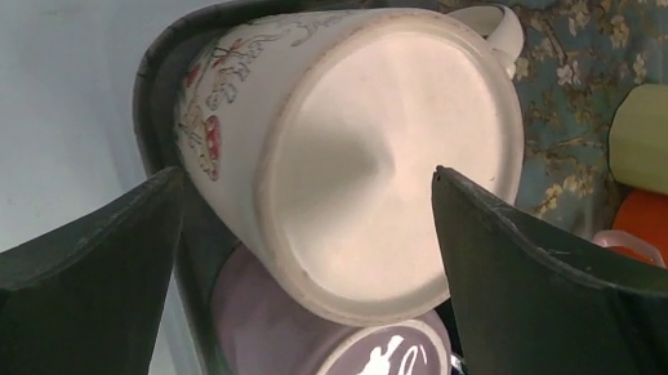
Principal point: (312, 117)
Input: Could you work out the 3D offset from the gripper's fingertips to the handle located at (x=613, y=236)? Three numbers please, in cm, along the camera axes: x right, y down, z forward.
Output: [22.8, 7.2, 22.6]
